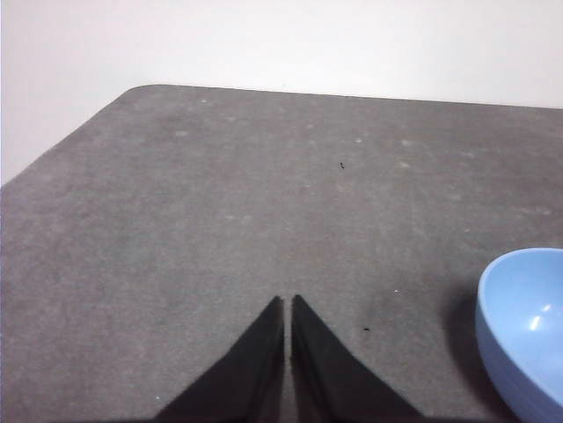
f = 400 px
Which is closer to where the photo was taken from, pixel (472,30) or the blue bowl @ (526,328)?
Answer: the blue bowl @ (526,328)
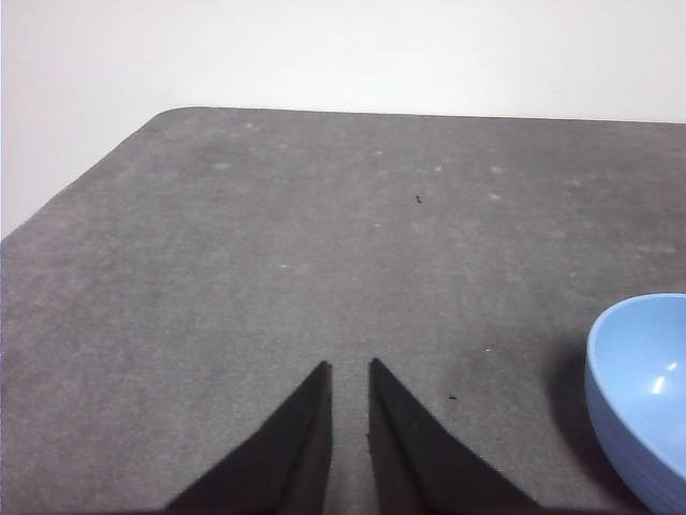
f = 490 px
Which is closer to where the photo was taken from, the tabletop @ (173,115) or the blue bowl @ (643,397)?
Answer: the blue bowl
